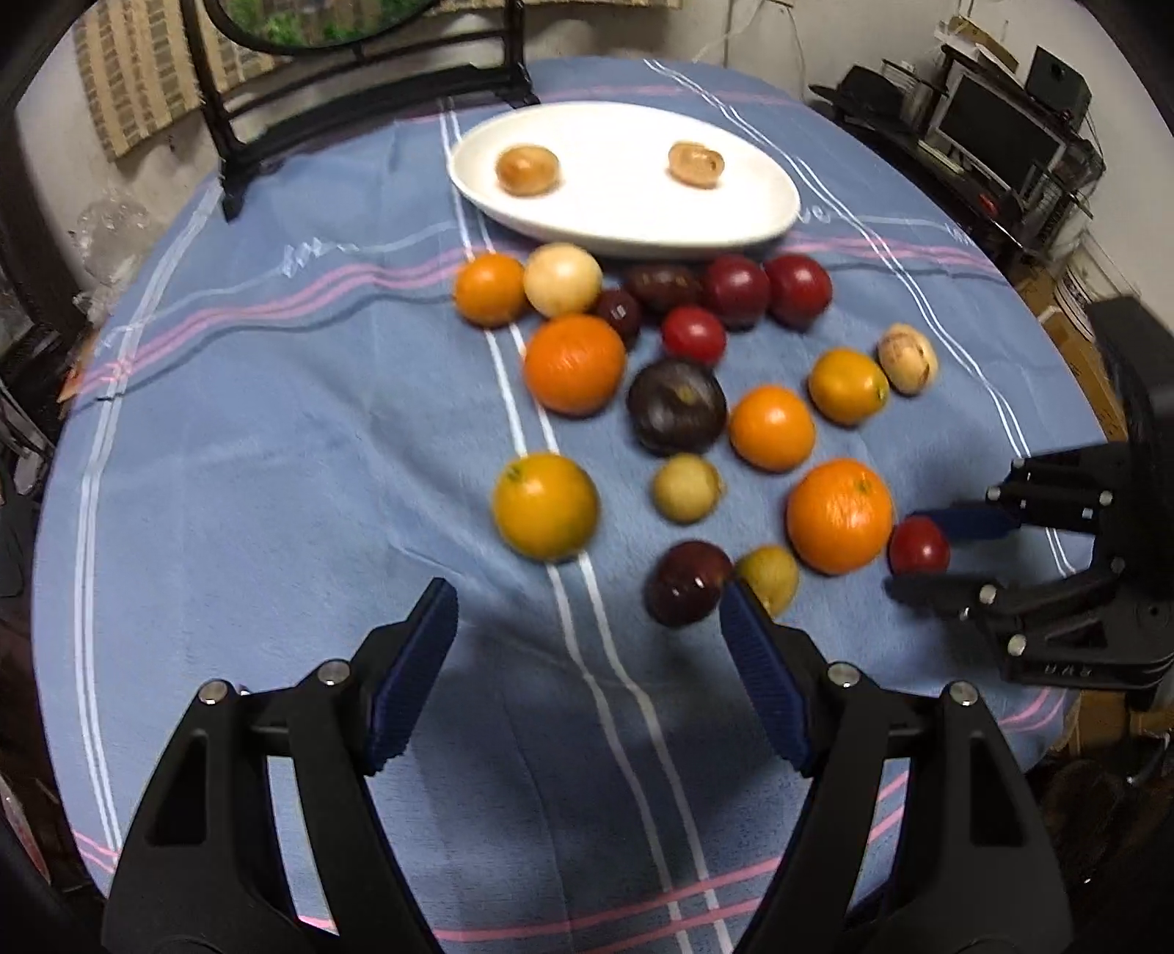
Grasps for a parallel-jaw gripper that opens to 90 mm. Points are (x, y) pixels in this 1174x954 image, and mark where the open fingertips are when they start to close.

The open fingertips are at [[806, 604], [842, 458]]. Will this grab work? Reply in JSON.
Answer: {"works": true}

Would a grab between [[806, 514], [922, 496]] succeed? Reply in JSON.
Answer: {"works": false, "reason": "finger_hits_object"}

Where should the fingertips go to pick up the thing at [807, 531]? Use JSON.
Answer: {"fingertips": [[826, 456], [869, 592]]}

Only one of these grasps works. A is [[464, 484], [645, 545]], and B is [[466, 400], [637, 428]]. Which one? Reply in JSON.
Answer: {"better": "A", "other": "misses"}

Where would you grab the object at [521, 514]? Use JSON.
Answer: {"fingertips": [[471, 532], [627, 507]]}

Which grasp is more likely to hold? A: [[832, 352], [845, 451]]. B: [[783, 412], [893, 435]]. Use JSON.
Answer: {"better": "A", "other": "slips"}

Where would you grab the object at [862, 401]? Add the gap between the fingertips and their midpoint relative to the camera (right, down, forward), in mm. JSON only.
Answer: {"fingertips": [[793, 358], [883, 439]], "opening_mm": 62, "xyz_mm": [127, -34, 200]}

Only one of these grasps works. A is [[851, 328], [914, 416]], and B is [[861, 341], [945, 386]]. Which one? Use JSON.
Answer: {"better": "B", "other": "slips"}

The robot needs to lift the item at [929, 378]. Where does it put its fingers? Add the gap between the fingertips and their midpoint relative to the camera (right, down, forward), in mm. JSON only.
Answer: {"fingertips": [[867, 327], [940, 400]], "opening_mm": 63, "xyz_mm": [187, -60, 212]}

